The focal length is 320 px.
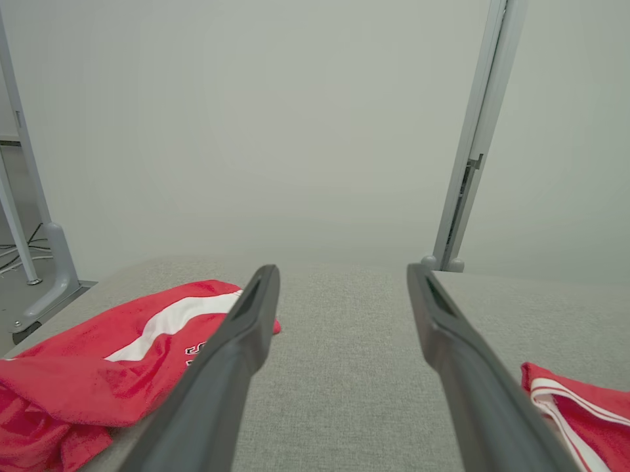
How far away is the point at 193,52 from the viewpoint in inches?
26.08

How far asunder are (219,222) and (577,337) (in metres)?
0.72

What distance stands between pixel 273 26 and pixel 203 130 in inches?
9.92

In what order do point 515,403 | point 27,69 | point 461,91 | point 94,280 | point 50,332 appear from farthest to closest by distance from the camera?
point 94,280 > point 27,69 > point 461,91 > point 50,332 > point 515,403

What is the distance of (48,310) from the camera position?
33.26 inches

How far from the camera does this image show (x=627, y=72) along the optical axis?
0.58 meters

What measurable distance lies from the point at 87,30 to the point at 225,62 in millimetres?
273

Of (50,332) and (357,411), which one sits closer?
(357,411)

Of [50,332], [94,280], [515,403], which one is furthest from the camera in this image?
[94,280]

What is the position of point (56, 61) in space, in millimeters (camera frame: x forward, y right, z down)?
(694, -523, -354)

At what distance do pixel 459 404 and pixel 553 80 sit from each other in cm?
79.0

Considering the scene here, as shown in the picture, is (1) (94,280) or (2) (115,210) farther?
(1) (94,280)

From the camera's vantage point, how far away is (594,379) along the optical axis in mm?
255

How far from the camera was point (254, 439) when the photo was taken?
0.704ft

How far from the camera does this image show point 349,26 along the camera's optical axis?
615 mm

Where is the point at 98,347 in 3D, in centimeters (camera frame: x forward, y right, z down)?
(29.6, -19.1, 9.9)

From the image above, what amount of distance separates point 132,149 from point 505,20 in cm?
81.4

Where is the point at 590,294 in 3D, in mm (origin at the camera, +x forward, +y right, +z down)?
(415, 399, 83)

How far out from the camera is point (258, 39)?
2.104ft

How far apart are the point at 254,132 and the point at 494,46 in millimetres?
515

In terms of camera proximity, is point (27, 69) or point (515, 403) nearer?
point (515, 403)

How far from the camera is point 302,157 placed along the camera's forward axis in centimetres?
72.3

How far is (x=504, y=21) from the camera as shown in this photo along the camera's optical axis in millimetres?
585
